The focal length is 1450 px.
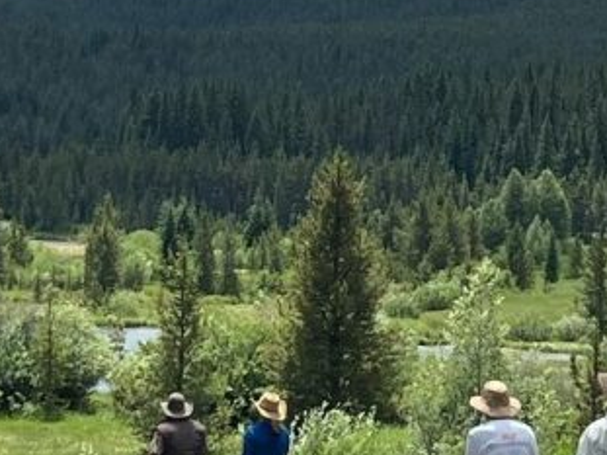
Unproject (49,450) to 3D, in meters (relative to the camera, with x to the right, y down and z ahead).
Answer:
(-12.20, 10.71, 70.62)

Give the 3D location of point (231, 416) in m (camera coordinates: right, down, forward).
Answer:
(-3.35, 8.82, 67.97)

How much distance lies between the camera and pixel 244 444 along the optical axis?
18.9 meters

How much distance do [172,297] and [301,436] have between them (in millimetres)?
13113

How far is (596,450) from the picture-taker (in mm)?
13576

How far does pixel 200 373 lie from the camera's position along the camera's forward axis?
186ft

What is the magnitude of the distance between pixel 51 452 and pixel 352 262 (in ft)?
61.7

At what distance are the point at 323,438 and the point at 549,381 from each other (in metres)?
23.8

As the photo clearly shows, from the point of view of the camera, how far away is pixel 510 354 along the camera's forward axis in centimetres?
5827

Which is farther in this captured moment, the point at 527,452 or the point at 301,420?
the point at 301,420

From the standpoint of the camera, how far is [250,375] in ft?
226

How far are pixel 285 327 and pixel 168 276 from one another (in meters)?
7.35

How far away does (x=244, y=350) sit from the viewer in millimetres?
68368

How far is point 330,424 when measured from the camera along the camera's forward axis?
151 ft

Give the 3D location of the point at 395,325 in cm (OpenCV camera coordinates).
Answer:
(428, 454, 6755)

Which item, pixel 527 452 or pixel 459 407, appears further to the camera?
pixel 459 407

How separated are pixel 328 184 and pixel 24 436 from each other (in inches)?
983

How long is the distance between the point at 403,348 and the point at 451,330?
35.2 ft

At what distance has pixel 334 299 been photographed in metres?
61.3

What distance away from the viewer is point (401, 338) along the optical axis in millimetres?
64305
